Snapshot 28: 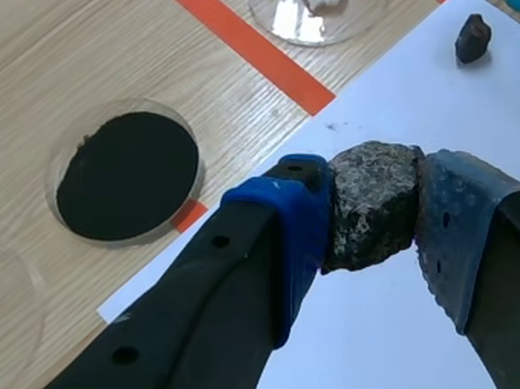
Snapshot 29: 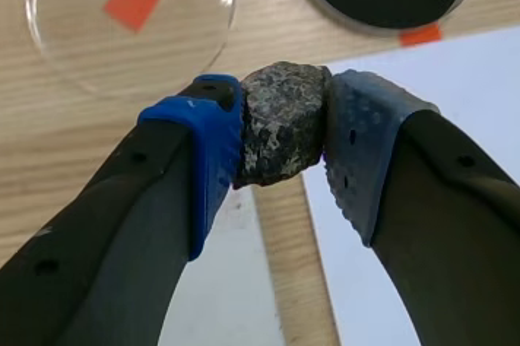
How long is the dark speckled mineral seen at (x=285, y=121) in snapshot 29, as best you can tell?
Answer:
30 mm.
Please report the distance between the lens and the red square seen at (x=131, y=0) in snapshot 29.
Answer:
252 mm.
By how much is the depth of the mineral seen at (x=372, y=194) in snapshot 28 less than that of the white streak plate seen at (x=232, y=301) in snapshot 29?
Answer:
86 mm.
